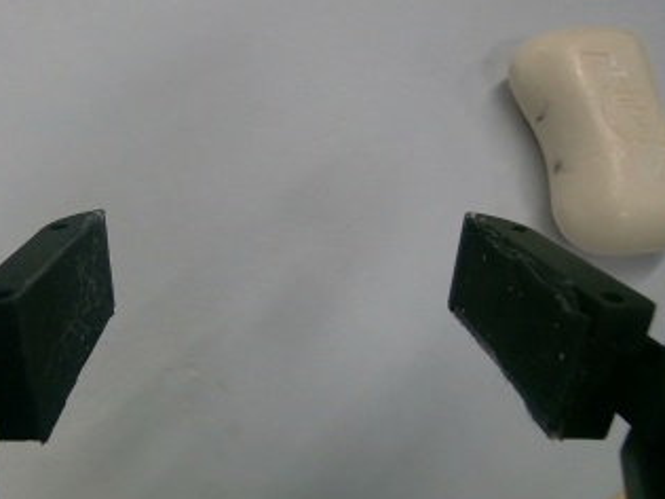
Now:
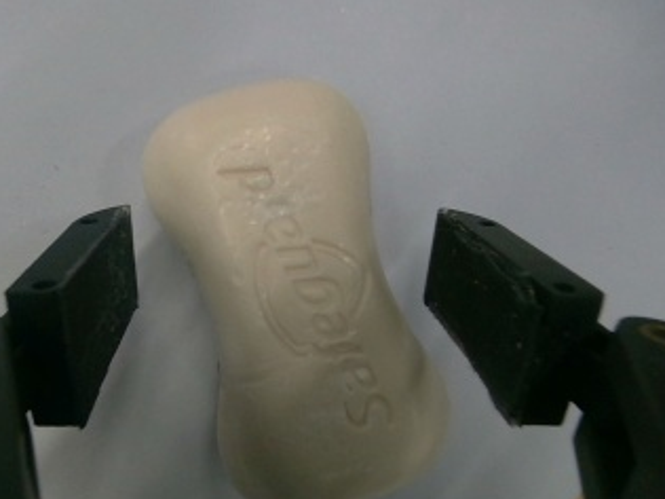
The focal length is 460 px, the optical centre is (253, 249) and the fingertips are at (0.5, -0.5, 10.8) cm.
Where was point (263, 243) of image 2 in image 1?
[606, 88]
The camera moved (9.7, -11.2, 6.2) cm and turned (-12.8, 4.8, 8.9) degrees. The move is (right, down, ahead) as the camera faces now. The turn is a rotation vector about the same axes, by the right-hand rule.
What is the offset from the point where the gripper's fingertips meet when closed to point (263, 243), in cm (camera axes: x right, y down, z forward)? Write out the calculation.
Same point in image 1: (606, 88)
Lens distortion: small
With the camera's turn undone = (606, 88) rotated by (12.8, -4.8, -8.9) degrees = (548, -81)
Shift in y = -81 - 243 = -324 px
Pixels from centre = -81 - 249 = -330 px
Depth = (focal length * move down - pixels from centre * move ahead) / shift = (460 * (-11.2) - (-330) * 6.2) / (-324) = (-5152 - (-2046)) / (-324) = -3106 / (-324) = 9.6 cm
Right of the camera = (x - centre x) * depth / focal length = (263 - 253) * 9.6 / 460 = 0.2 cm
Down from the camera = (y - centre y) * depth / focal length = (243 - 249) * 9.6 / 460 = -0.1 cm
From the fingertips = (right, down, depth) - fingertips = (0.2, -0.1, 9.6) - (0.5, -0.5, 10.8) = (-0.3, 0.4, -1.2) cm
Is that point where the fingertips would close? yes
